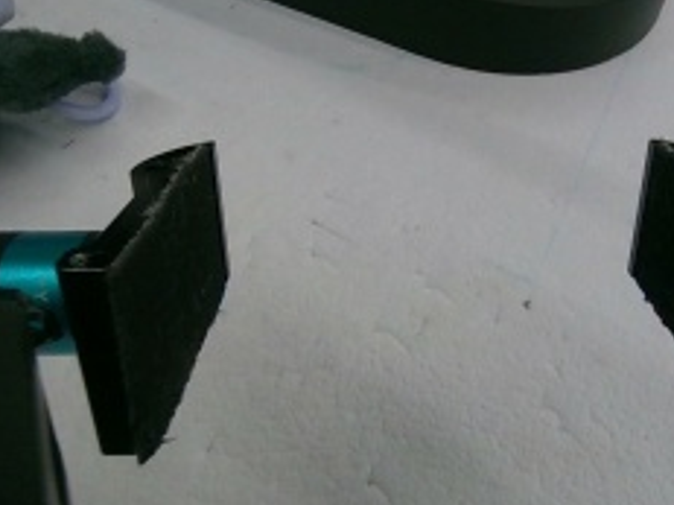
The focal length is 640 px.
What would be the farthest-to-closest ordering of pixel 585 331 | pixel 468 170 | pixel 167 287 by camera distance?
pixel 468 170
pixel 585 331
pixel 167 287

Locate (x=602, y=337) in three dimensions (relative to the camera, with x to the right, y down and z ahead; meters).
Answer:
(0.072, 0.023, 0.167)

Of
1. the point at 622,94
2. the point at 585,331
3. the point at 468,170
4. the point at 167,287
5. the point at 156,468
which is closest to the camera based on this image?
the point at 167,287

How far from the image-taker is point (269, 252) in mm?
181

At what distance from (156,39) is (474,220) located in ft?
0.447

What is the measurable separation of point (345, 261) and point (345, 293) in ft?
0.034

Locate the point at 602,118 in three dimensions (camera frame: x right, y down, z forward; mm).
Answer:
(94, -48, 216)

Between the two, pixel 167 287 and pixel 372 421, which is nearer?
pixel 167 287

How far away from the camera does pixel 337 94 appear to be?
0.721 ft

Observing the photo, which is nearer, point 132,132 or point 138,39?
point 132,132

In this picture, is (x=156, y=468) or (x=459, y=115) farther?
(x=459, y=115)

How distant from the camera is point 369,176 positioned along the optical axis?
0.650ft

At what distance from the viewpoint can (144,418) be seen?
8.5cm

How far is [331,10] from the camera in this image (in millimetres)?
238

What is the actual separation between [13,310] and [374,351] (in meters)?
0.101

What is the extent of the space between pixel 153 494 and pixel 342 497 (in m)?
0.042

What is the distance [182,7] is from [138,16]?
0.017 metres

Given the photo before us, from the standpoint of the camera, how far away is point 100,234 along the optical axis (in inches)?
3.37

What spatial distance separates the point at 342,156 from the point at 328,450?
0.094 metres

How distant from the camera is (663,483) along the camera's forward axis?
0.146m

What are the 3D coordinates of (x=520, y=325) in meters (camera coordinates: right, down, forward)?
(0.050, 0.020, 0.169)

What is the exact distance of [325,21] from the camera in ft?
0.800

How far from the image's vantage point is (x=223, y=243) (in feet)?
0.397
